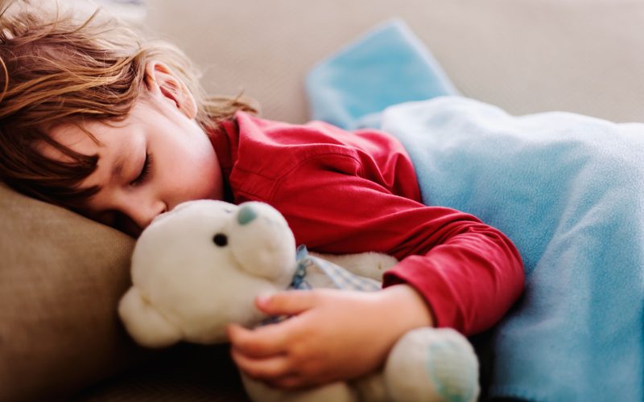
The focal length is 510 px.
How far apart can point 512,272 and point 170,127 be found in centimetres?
46

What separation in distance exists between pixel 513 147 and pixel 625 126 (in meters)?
0.15

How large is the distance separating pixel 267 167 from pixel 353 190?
114 mm

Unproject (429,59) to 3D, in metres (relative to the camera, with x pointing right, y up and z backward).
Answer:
(0.23, 0.31, -1.10)

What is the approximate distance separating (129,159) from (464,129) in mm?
493

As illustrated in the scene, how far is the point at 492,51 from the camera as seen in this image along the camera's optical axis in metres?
1.12

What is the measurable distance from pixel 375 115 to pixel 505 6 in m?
0.48

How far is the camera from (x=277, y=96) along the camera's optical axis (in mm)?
1085

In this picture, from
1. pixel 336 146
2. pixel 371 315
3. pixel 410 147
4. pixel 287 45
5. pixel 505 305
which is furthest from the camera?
pixel 287 45

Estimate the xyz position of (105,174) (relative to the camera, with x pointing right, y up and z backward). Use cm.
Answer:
(-26, 3, -61)

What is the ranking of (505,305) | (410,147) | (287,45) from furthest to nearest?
(287,45), (410,147), (505,305)

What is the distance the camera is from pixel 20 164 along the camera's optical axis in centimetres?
60

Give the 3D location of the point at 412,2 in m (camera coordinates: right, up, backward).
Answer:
(0.22, 0.49, -1.25)

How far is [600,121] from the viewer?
0.69 meters

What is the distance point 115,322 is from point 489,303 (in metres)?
0.37

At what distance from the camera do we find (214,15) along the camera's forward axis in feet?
3.90

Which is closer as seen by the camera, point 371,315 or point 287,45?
point 371,315

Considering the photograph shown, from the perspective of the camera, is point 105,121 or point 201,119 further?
point 201,119

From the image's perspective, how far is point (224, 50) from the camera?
1.14 m

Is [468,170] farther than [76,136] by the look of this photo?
Yes

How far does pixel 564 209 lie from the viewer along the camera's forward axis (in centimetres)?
61

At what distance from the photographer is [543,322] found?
20.1 inches

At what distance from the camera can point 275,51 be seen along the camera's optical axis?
1.15 meters
